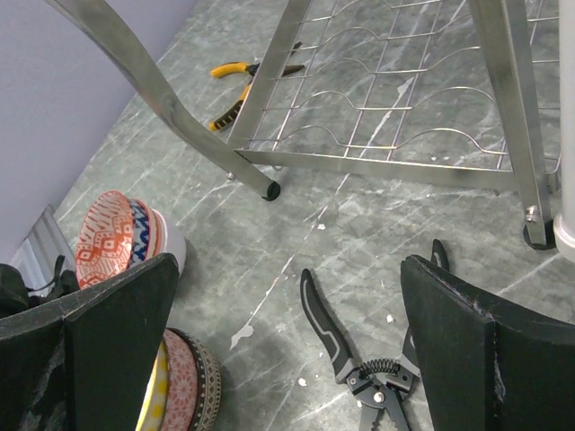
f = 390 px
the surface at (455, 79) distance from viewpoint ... 14.1 inches
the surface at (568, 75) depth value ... 4.4 inches
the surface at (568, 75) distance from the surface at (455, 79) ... 10.7 inches
